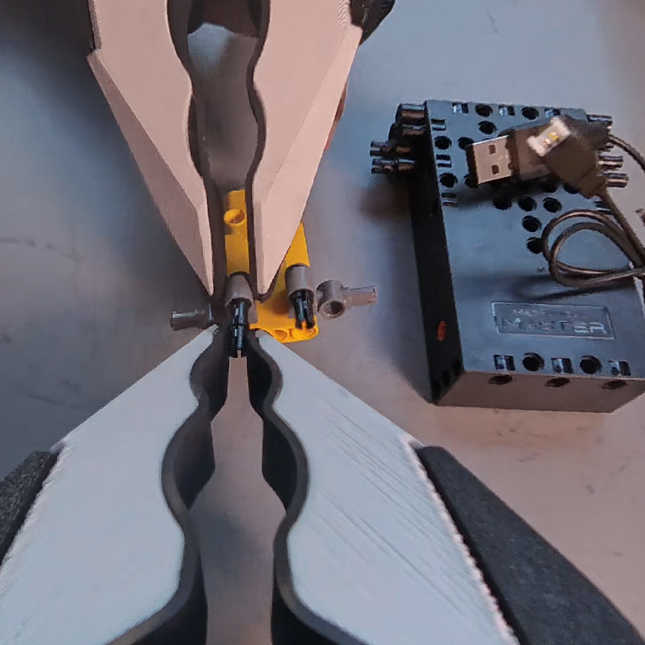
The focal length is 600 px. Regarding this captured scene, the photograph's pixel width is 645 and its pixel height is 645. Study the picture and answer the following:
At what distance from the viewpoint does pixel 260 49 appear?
147 mm

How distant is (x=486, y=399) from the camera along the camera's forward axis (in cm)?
18.4

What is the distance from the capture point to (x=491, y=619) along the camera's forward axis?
0.226 ft

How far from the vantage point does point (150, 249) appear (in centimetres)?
20.2

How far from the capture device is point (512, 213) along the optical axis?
0.660ft

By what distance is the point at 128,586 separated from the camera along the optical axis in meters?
0.067

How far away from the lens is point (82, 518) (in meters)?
0.076
